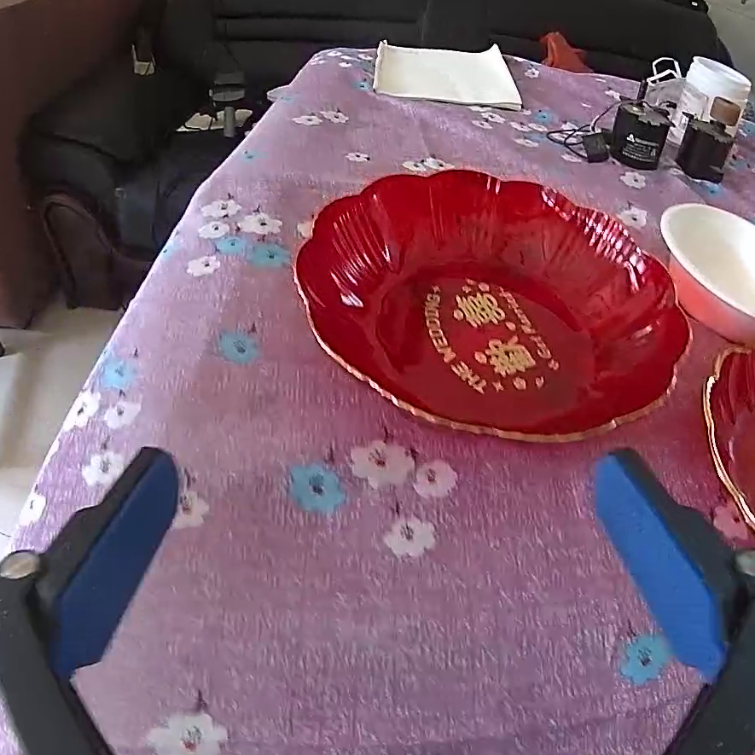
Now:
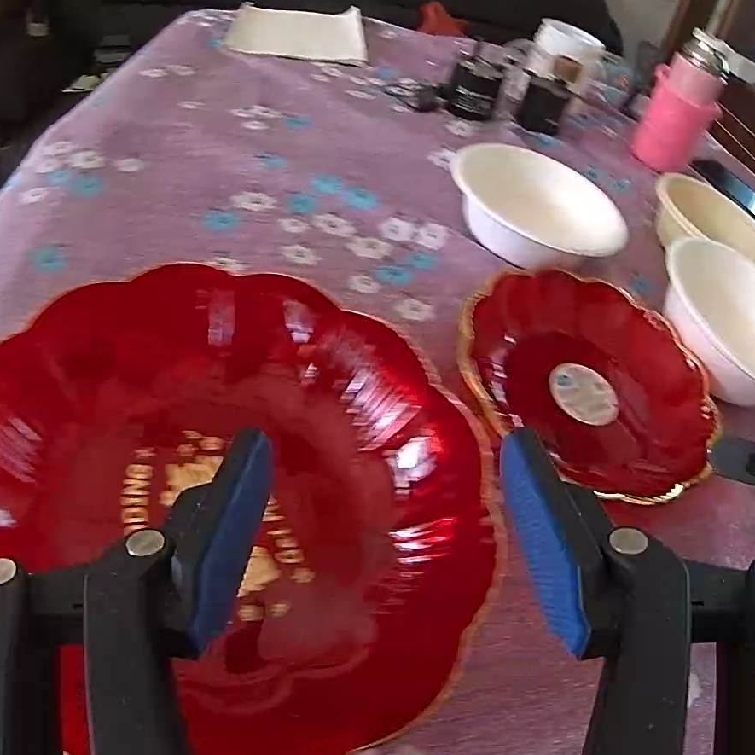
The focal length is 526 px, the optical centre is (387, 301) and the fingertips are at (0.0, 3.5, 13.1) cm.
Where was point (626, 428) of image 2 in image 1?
out of view
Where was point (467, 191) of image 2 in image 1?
[680, 261]
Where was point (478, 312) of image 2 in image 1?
[712, 396]
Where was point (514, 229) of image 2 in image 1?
[728, 302]
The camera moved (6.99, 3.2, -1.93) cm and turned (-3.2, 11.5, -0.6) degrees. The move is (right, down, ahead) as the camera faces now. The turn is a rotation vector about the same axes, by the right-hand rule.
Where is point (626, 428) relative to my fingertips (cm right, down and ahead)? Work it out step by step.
Match in image 1: out of view, so can't triangulate
Estimated depth ≈ 27.2 cm
Right of the camera ≈ 13.7 cm
Down from the camera ≈ 7.3 cm
From the fingertips = (right, down, depth) - fingertips = (13.7, 7.3, 27.2) - (0.0, 3.5, 13.1) = (13.7, 3.8, 14.1) cm
Would closing now pinch that exact spot? no
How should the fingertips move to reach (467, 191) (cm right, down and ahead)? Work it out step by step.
Match in image 1: (680, 261)
Lens distortion: too large to triangulate
Estimated depth ≈ 33.1 cm
Right of the camera ≈ 5.2 cm
Down from the camera ≈ -7.1 cm
From the fingertips = (right, down, depth) - fingertips = (5.2, -7.1, 33.1) - (0.0, 3.5, 13.1) = (5.2, -10.6, 20.0) cm
Would closing now pinch that exact spot? no
